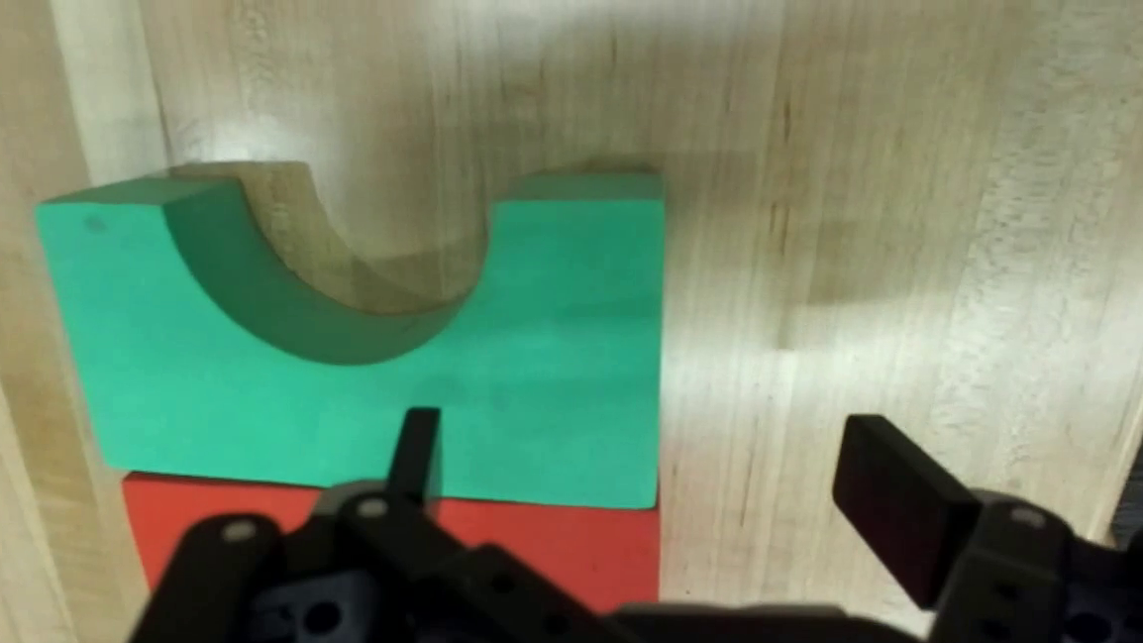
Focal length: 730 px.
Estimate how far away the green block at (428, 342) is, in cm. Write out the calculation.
Physical size ≈ 15.0 cm
Opposite edges: (68, 342), (661, 342)
Size in the image = 661 − 68 = 593 px
Depth = focal length × physical size ÷ size in the image = 730 × 15.0 ÷ 593 = 18.5 cm
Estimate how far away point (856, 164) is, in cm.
17.1
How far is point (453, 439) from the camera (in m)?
0.180
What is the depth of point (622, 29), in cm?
17.0
